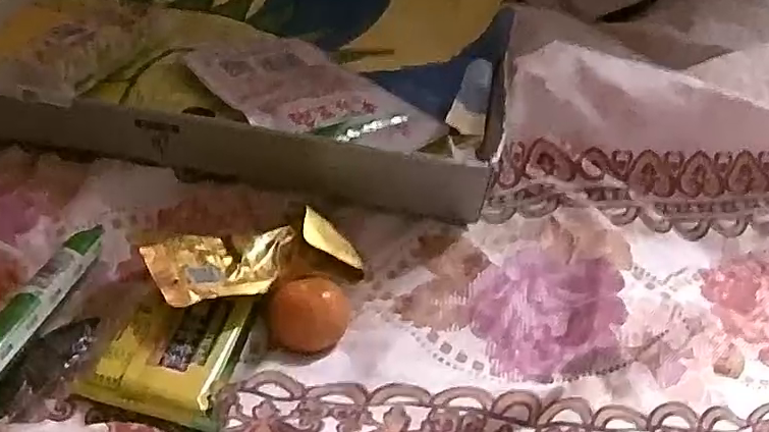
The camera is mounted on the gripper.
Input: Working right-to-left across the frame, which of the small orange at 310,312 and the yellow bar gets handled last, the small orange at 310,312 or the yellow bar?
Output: the yellow bar
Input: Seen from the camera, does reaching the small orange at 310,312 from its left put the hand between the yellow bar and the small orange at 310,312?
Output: yes
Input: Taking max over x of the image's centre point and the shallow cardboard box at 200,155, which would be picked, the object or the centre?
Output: the centre
